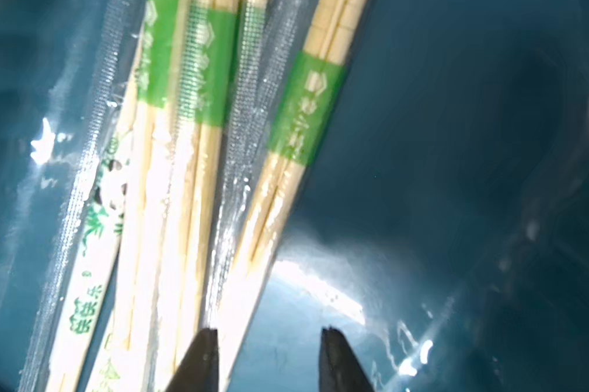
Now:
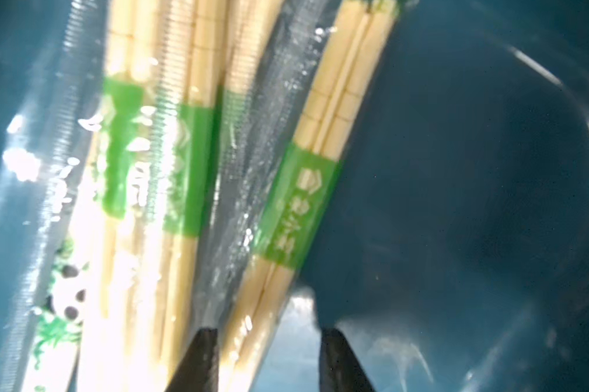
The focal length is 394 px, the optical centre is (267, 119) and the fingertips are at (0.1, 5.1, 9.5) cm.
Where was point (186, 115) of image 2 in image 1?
[213, 19]
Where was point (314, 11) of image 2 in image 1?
out of view
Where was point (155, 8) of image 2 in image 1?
out of view
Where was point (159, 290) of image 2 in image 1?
[188, 179]
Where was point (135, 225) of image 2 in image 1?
[170, 116]
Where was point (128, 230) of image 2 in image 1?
[165, 121]
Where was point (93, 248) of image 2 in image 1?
[136, 137]
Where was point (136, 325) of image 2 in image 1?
[168, 220]
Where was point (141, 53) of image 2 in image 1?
out of view
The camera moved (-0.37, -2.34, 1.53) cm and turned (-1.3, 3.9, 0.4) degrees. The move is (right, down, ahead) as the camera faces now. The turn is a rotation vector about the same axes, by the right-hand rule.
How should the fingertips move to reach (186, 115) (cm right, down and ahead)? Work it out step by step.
In image 1: (213, 19)
Lens distortion: small
Without the rotation = (213, 19) rotated by (1.3, -3.9, -0.4) degrees = (184, 9)
Disparity in y = 9 − 115 = -106 px
Pixels from centre = 9 − 119 = -110 px
Depth = (focal length × move down − pixels from centre × move ahead) ÷ disparity = (394 × (-2.34) − (-110) × 1.53) ÷ (-106) = (-921.96 − (-168.3)) ÷ (-106) = -753.66 ÷ (-106) = 7.1 cm
Right of the camera = (x − centre x) × depth ÷ focal length = (186 − 267) × 7.1 ÷ 394 = -1.5 cm
Down from the camera = (y − centre y) × depth ÷ focal length = (115 − 119) × 7.1 ÷ 394 = -0.1 cm
Offset = (right, down, depth) − fingertips = (-1.5, -0.1, 7.1) − (0.1, 5.1, 9.5) = (-1.6, -5.2, -2.4) cm
Between the fingers? no
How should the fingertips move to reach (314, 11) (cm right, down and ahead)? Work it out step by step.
In image 1: out of view, so can't triangulate
Depth by eye ≈ 8.0 cm
Right of the camera = (x − centre x) × depth ÷ focal length = (314 − 267) × 8.0 ÷ 394 = 1.0 cm
Down from the camera = (y − centre y) × depth ÷ focal length = (11 − 119) × 8.0 ÷ 394 = -2.2 cm
Offset = (right, down, depth) − fingertips = (1.0, -2.2, 8.0) − (0.1, 5.1, 9.5) = (0.9, -7.3, -1.5) cm
Between the fingers? no
